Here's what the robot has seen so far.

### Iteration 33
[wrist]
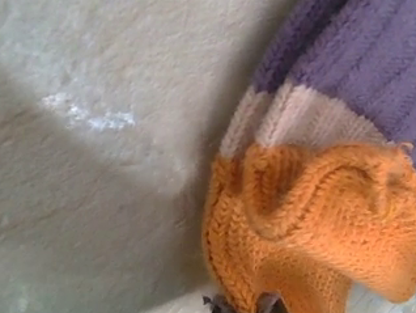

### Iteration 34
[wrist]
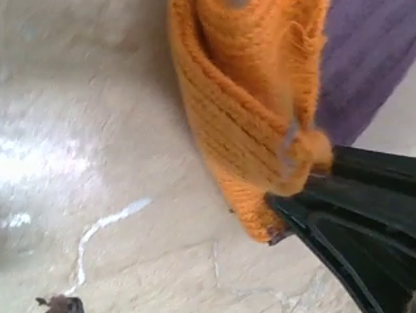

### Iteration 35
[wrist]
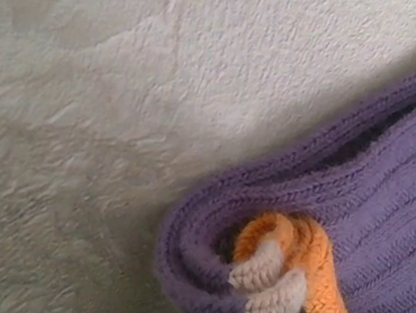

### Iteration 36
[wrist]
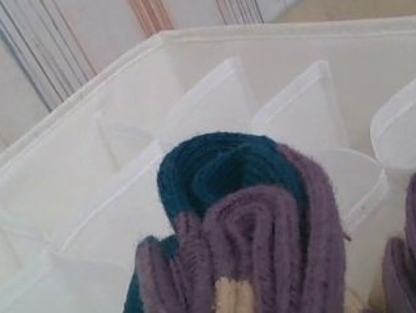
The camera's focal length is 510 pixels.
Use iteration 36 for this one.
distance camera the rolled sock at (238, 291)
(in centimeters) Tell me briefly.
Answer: Approximately 7.8 centimetres.
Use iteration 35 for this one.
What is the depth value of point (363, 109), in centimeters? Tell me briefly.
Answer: Approximately 10.4 centimetres.
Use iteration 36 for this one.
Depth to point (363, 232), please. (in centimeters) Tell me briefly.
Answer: Close to 19.3 centimetres.
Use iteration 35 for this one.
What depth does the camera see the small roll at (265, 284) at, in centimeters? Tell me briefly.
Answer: About 8.1 centimetres.
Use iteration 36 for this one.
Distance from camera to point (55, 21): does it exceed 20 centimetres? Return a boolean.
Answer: True
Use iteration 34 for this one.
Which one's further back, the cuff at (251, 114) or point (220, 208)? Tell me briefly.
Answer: The farther one is point (220, 208).
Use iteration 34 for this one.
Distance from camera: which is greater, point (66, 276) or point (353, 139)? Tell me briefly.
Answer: Looks like point (353, 139).
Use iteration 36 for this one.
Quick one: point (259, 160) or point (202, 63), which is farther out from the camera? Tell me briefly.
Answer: I'd go with point (202, 63).
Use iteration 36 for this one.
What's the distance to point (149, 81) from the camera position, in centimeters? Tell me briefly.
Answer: It's roughly 33.9 centimetres from the lens.
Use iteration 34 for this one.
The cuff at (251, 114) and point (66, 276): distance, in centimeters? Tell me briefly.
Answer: 5.7 centimetres or so.
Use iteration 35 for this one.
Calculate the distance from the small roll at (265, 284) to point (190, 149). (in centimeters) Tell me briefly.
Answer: Somewhere around 2.6 centimetres.
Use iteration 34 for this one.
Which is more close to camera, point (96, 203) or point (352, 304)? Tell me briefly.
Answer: Point (96, 203) is nearer.
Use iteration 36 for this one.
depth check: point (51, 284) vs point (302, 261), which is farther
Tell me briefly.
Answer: Looks like point (51, 284).
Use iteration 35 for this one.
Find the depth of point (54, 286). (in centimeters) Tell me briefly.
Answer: About 8.9 centimetres.
